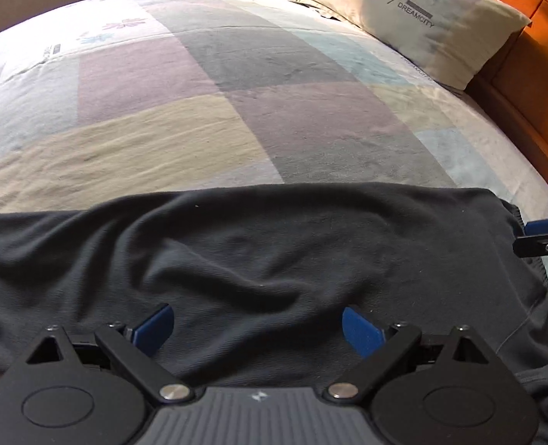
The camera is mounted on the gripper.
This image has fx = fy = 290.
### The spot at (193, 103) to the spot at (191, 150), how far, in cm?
7.8 cm.

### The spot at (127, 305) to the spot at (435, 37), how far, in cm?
74.6 cm.

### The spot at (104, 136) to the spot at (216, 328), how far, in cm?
21.5 cm.

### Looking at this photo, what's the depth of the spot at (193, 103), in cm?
28.8 cm.

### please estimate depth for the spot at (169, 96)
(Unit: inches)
11.4 in.

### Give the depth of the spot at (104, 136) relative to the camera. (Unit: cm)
24.0 cm.

